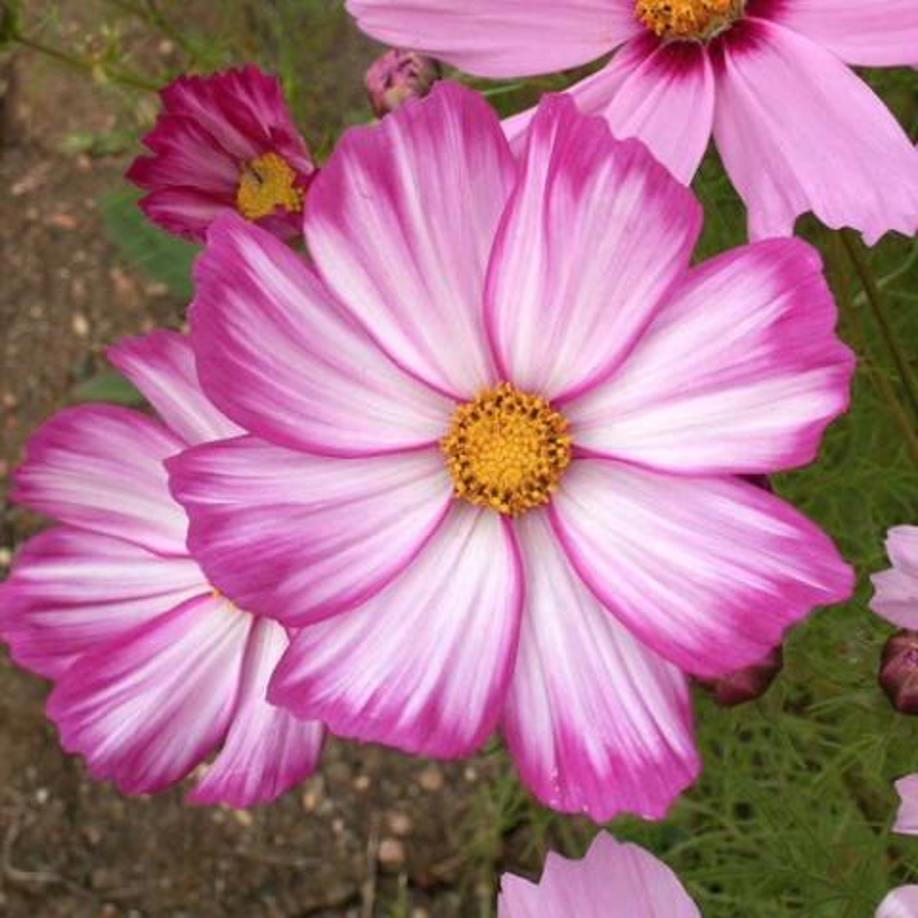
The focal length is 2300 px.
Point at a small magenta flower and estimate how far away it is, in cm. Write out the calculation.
Location: (224, 155)
Endpoints: (127, 173), (305, 142)
Size in pixels = √((305 − 127)² + (173 − 142)²) = 181 px
Real size ≈ 2.4 cm
Depth = focal length × real size ÷ size in pixels = 2300 × 2.4 ÷ 181 = 30.5 cm
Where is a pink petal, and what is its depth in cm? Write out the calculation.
Location: (417, 232)
Endpoints: (414, 102), (421, 377)
Size in pixels = √((421 − 414)² + (377 − 102)²) = 275 px
Real size ≈ 3.1 cm
Depth = focal length × real size ÷ size in pixels = 2300 × 3.1 ÷ 275 = 25.9 cm
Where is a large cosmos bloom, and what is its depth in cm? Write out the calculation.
Location: (513, 446)
Endpoints: (358, 131), (674, 790)
Size in pixels = √((674 − 358)² + (790 − 131)²) = 731 px
Real size ≈ 8.1 cm
Depth = focal length × real size ÷ size in pixels = 2300 × 8.1 ÷ 731 = 25.5 cm
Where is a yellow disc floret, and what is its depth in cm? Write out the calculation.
Location: (507, 450)
Endpoints: (448, 465), (567, 433)
Size in pixels = √((567 − 448)² + (465 − 433)²) = 123 px
Real size ≈ 1.4 cm
Depth = focal length × real size ÷ size in pixels = 2300 × 1.4 ÷ 123 = 26.2 cm
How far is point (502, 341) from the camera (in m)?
0.261
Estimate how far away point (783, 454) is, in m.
0.244
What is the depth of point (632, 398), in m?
0.259
